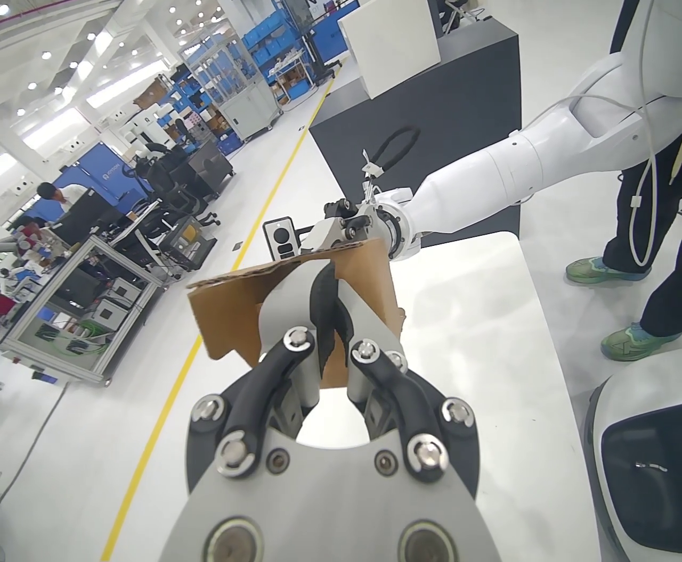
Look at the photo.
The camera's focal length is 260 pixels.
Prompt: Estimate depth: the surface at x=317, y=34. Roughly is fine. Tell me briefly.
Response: Maybe 5.9 metres.

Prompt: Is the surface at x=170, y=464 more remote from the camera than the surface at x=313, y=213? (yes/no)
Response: No.

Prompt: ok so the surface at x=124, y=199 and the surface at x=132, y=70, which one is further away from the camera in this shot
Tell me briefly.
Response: The surface at x=132, y=70 is further.

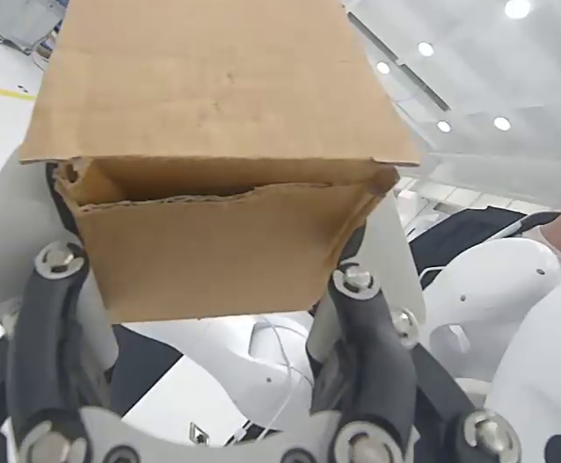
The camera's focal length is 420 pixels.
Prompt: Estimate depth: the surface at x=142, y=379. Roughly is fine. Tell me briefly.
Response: Maybe 1.3 metres.

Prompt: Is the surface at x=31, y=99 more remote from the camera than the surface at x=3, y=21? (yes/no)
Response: No.

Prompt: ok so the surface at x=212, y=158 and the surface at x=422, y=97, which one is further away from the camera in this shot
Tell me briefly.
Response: The surface at x=422, y=97 is further.

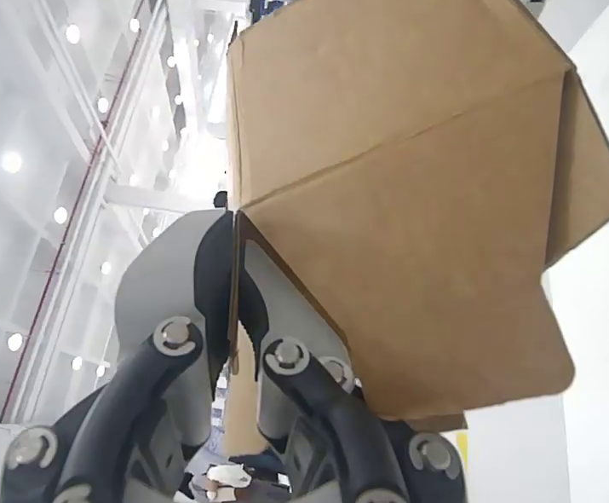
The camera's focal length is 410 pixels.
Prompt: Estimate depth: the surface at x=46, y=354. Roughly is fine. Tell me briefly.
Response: Maybe 7.7 metres.

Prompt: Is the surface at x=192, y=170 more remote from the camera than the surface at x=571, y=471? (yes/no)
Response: Yes.

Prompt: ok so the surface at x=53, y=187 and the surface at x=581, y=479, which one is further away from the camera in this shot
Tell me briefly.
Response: The surface at x=53, y=187 is further.

